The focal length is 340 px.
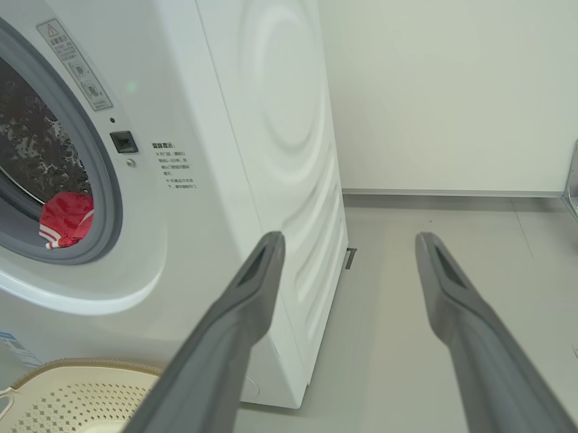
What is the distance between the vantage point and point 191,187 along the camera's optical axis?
34.3cm

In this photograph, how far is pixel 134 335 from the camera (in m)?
0.534

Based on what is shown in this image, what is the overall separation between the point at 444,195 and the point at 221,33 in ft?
2.680

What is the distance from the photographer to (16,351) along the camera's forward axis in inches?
28.32

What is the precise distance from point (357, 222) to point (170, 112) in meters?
0.802

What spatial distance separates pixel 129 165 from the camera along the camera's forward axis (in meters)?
0.376

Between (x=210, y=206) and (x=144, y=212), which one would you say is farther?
(x=144, y=212)

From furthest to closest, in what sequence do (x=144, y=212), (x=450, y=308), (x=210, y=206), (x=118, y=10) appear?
(x=144, y=212) > (x=210, y=206) > (x=118, y=10) > (x=450, y=308)

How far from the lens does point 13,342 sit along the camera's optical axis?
27.15 inches

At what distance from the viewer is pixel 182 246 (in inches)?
15.43

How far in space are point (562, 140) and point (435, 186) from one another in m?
0.334

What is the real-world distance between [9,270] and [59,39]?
1.373 ft

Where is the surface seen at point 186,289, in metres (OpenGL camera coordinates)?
(-0.130, -0.091, -0.434)

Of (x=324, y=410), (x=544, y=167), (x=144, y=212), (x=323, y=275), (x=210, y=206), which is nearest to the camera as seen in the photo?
(x=210, y=206)

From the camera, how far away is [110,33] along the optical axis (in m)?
0.287

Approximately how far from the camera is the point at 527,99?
2.470 feet

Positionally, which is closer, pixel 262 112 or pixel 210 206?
pixel 210 206

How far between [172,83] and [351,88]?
677mm

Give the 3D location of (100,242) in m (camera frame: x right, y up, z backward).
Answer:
(-0.243, -0.034, -0.460)

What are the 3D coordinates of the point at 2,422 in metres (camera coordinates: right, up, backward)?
(-0.437, -0.314, -0.522)

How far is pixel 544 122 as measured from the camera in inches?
30.13

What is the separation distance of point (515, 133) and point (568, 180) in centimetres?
20.5

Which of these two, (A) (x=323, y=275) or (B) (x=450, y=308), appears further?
(A) (x=323, y=275)
